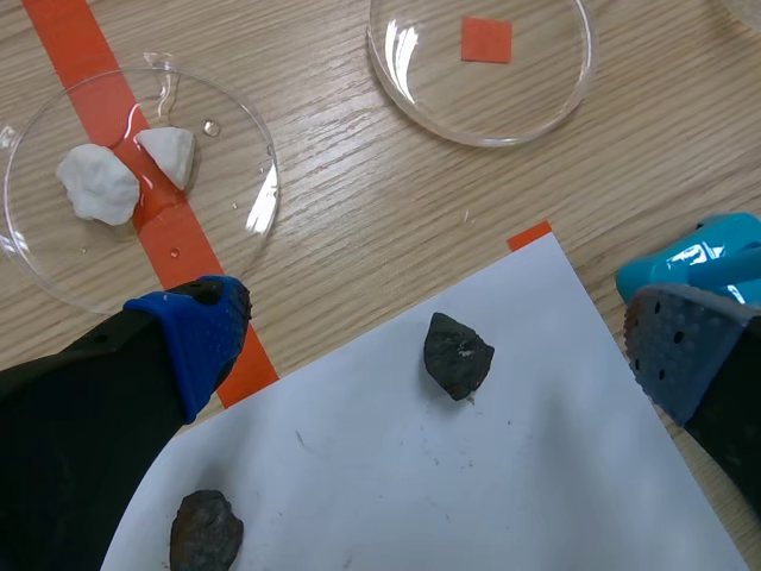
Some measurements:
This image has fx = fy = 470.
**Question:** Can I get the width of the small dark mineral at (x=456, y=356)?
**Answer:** I'd say 0.024 metres.

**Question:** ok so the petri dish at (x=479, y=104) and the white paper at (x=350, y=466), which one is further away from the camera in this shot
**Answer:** The petri dish is farther.

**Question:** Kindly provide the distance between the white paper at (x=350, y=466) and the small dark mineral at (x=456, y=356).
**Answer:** I get 0.052 metres.

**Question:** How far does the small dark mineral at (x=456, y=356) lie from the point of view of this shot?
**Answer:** The small dark mineral at (x=456, y=356) sits about 0.153 metres away.

